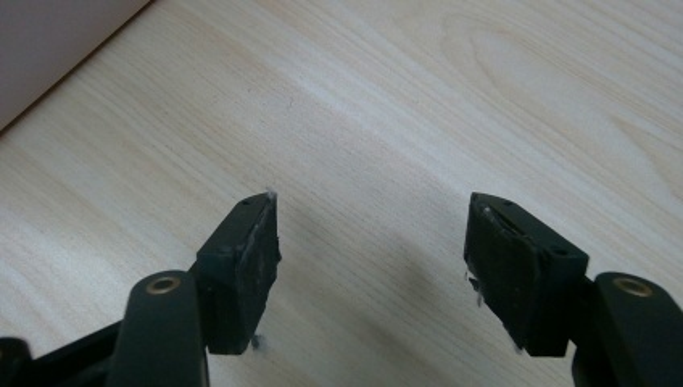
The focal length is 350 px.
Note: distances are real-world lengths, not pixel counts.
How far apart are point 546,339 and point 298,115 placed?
0.349ft

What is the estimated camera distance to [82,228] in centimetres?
11.7

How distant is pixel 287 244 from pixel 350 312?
0.102 feet

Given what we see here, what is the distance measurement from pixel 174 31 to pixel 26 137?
6.7cm

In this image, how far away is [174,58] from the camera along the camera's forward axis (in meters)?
0.139

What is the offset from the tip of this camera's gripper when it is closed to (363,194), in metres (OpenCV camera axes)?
(-0.001, -0.008, 0.016)

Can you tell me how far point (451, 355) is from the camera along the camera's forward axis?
0.115 metres

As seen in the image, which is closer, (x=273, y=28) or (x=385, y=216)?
(x=385, y=216)

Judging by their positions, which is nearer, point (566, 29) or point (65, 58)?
point (65, 58)

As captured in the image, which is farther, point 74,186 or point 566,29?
point 566,29

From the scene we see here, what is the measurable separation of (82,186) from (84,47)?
5.3 cm

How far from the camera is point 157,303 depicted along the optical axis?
0.195 ft

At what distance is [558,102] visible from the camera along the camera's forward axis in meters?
0.148

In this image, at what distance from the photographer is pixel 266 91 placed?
5.43 inches

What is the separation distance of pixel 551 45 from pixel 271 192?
5.53 inches

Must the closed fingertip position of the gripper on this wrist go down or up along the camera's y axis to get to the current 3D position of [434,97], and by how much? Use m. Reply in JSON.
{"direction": "up", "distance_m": 0.048}

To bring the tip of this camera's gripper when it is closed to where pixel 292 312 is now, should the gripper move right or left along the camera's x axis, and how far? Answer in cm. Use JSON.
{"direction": "left", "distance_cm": 2.5}

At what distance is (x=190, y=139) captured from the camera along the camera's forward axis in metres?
0.130

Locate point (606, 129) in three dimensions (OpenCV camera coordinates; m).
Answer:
(0.112, -0.027, 0.146)

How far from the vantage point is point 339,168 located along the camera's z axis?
131 millimetres

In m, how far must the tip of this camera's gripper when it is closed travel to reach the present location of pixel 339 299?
0.029

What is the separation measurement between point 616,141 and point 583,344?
11.7 centimetres

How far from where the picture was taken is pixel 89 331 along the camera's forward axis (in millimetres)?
108

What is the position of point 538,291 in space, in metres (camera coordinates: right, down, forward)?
(0.039, 0.019, 0.069)

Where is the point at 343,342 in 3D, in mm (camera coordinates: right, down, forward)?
(1, 48, 113)
